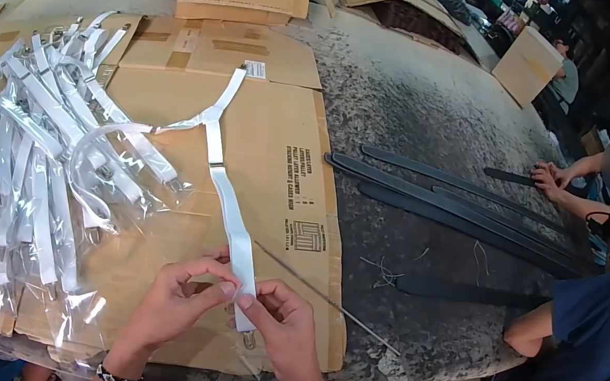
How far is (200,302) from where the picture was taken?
29.8 cm

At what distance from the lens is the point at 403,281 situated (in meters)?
0.574

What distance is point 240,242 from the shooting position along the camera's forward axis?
40.0 centimetres

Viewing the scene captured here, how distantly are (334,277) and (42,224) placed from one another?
1.583 feet

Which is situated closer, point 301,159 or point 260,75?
point 301,159

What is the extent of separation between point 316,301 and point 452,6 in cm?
200.7

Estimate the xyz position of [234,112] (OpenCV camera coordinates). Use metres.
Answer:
(-0.143, -0.164, 0.639)

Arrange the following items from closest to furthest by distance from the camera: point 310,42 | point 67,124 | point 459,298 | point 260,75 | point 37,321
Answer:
point 37,321 → point 67,124 → point 459,298 → point 260,75 → point 310,42

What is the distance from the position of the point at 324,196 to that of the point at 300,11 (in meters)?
0.519

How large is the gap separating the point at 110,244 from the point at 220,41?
0.602 meters

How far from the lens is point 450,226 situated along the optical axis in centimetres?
69.8

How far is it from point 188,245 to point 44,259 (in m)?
0.230

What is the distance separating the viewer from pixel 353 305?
51.6cm

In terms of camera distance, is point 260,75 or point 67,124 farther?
point 260,75

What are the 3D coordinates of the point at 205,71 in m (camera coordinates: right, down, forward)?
(-0.222, -0.283, 0.688)

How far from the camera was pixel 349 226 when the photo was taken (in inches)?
23.59

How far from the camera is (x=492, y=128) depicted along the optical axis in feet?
3.514

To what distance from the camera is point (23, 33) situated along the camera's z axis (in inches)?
23.24

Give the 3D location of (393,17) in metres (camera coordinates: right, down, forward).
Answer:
(0.390, -0.704, 1.149)

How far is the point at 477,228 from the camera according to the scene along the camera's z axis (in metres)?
0.735

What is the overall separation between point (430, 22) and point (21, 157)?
57.86 inches

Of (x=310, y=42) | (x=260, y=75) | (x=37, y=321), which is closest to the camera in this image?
(x=37, y=321)
